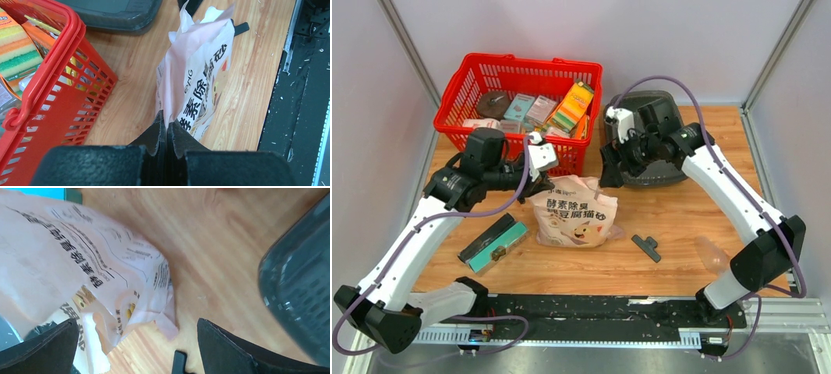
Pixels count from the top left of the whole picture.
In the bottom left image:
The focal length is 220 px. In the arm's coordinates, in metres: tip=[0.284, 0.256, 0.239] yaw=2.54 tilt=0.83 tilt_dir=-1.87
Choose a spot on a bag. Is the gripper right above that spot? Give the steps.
Bag: at (53, 263)
Going straight down, the gripper lands at: (177, 296)
Gap right in the picture ≈ -0.058 m
Gap up in the picture ≈ 0.042 m
Picture right, in the arm's axes = (cos(yaw), sin(yaw)) = (cos(2.54), sin(2.54)) = (-0.824, 0.566)
Picture up, in the arm's axes = (-sin(yaw), cos(yaw)) = (-0.566, -0.824)
Move = gap right × picture right + gap up × picture up = -0.058 × (-0.824, 0.566) + 0.042 × (-0.566, -0.824) = (0.024, -0.067) m
New position = tip + move = (0.284, 0.256) + (0.024, -0.067) = (0.308, 0.189) m
Distance to move = √(0.024² + (-0.067)²) = 0.071 m
Lined up (within 0.02 m)? 0.071 ≥ 0.02, so no
